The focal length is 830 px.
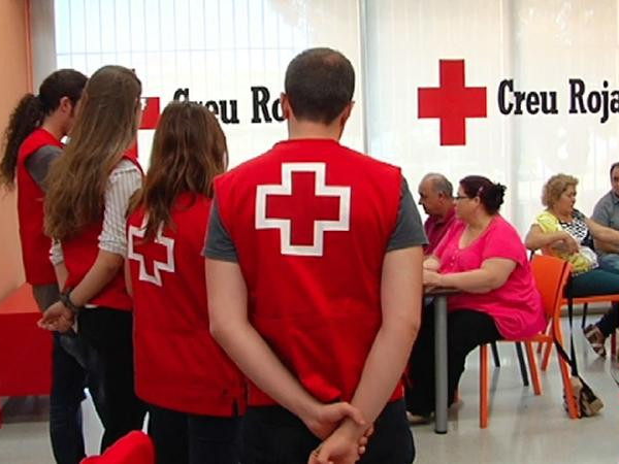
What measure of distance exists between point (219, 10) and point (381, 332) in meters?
3.88

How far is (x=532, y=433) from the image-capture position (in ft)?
10.6

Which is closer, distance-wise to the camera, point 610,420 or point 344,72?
point 344,72

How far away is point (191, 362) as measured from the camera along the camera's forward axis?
1718 millimetres

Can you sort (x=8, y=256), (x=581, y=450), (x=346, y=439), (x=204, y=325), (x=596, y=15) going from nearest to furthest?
(x=346, y=439), (x=204, y=325), (x=581, y=450), (x=8, y=256), (x=596, y=15)

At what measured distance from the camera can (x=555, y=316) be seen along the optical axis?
3.54 meters

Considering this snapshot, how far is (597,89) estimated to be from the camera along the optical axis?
5112 mm

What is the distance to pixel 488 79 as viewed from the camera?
199 inches

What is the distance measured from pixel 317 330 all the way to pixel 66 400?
4.13 feet

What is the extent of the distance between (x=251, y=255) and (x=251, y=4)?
12.5 ft

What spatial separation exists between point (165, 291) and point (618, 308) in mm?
3202

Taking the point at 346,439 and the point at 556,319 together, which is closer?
the point at 346,439

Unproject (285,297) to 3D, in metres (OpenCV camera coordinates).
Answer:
(-0.04, 0.10, 1.28)

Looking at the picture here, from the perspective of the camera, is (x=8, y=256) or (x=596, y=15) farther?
(x=596, y=15)

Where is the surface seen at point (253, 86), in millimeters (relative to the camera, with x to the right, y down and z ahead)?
(-332, -862, 4897)

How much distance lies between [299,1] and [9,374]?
8.87ft

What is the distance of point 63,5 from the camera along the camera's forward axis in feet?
15.6

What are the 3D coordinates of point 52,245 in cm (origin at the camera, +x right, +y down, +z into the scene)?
(-66, 4, 214)

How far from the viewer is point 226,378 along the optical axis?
1707mm

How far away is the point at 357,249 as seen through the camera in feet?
4.15

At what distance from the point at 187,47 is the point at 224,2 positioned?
0.34 meters

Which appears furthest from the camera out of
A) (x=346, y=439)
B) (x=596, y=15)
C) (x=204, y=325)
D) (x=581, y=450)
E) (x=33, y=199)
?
(x=596, y=15)

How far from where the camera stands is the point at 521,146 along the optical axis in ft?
16.8
